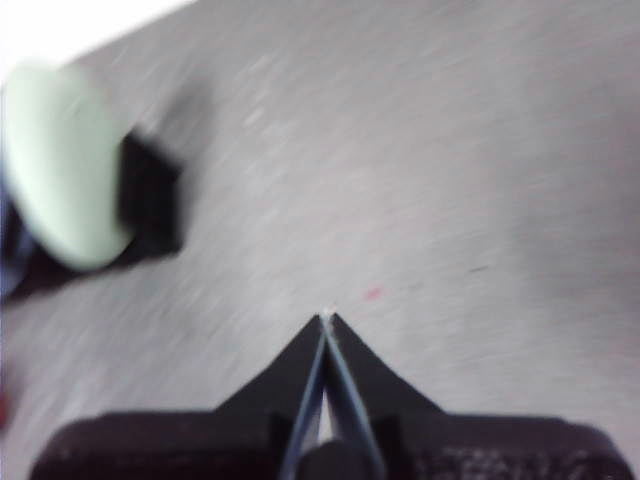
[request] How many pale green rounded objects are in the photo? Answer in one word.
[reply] One
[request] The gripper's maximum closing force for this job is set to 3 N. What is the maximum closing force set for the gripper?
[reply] The maximum closing force is set to 3 N.
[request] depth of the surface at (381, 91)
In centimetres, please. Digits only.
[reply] 47.1
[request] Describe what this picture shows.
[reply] A blurry view past a dark gripper shows a mottled grey surface with a pale green, plate-like object against something black at the left.
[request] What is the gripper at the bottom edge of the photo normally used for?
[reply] It is used for grasping and holding objects.
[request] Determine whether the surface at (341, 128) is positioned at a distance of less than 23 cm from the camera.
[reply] No
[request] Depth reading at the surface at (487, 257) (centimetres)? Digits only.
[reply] 36.3
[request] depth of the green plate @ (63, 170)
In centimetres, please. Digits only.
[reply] 35.7
